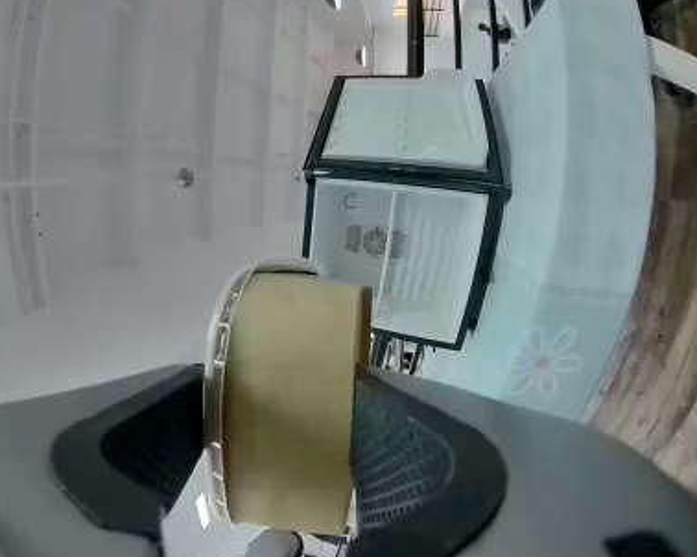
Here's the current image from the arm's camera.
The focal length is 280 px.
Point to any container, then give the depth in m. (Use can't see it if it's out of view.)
286,397, 0.09 m
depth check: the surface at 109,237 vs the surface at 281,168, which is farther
the surface at 281,168
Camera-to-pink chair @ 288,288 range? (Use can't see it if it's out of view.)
can't see it
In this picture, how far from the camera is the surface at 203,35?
I'd say 2.25 m.
